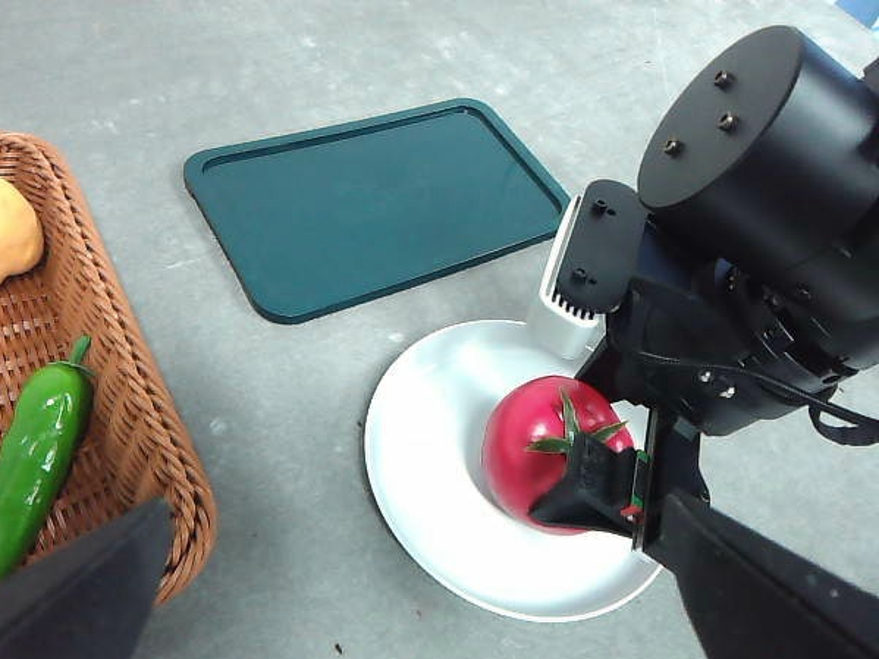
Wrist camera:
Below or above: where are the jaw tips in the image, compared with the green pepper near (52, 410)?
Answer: below
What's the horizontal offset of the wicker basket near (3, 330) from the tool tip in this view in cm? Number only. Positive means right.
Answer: -23.2
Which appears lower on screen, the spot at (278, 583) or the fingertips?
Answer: the spot at (278, 583)
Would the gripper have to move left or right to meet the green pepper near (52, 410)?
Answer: left
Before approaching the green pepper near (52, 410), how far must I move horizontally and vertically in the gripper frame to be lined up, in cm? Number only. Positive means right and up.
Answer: -17.6, -6.6
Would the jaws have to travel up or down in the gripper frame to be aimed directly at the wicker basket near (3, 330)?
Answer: down
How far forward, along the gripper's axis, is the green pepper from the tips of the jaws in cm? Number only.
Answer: 18.3
